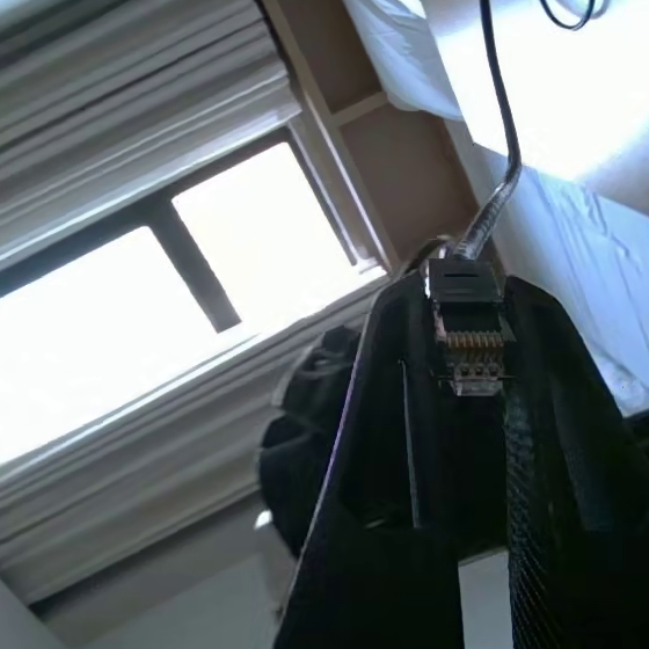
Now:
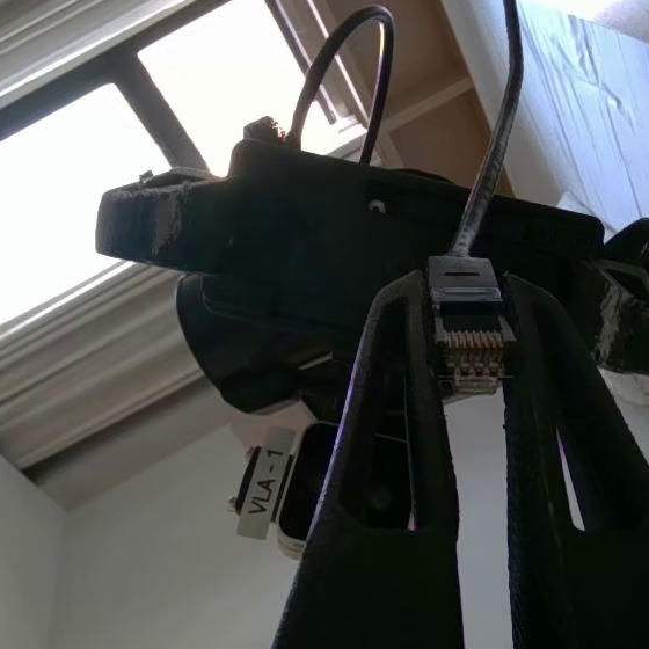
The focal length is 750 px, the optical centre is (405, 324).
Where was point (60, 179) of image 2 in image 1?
[92, 314]
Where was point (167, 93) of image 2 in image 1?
[197, 238]
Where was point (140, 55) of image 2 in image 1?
[175, 201]
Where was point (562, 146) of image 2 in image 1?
[575, 290]
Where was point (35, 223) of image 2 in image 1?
[64, 356]
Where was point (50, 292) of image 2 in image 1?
[79, 421]
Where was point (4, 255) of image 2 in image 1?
[31, 387]
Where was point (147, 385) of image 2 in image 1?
[162, 518]
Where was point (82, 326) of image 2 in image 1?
[102, 458]
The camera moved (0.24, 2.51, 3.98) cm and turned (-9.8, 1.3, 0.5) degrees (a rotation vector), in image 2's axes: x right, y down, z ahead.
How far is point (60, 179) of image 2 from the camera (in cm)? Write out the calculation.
In image 1: (92, 314)
Lens distortion: small
With the camera's turn undone = (92, 314) rotated by (9.8, -1.3, -0.5) degrees = (66, 186)
Parallax in y = 186 - 179 = 7 px, too small to triangulate
Estimated depth ≈ 263.7 cm
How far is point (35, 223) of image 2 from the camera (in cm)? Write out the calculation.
In image 1: (64, 356)
Lens distortion: small
With the camera's turn undone = (64, 356) rotated by (9.8, -1.3, -0.5) degrees = (40, 230)
Parallax in y = 230 - 223 = 7 px, too small to triangulate
Estimated depth ≈ 269.5 cm
